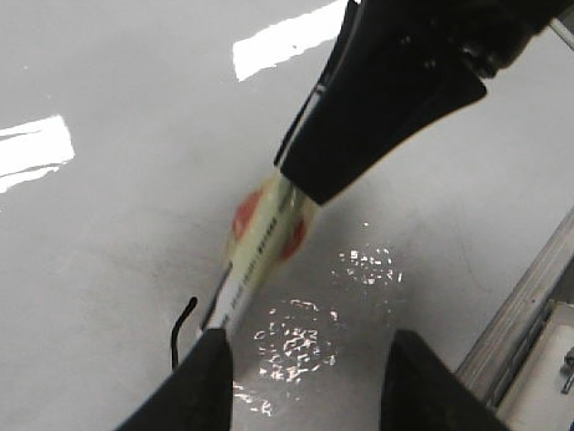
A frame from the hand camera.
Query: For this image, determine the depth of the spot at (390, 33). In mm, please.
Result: 203 mm.
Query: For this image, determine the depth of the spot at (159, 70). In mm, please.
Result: 334 mm.
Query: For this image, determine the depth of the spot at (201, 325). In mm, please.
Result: 264 mm.
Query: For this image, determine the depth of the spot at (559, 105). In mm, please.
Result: 536 mm.
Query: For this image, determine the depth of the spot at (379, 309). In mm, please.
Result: 320 mm.
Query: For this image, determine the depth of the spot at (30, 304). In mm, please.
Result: 240 mm.
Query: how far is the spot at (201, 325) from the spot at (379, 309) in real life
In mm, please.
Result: 101 mm.
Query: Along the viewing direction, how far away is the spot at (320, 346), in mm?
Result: 291 mm.
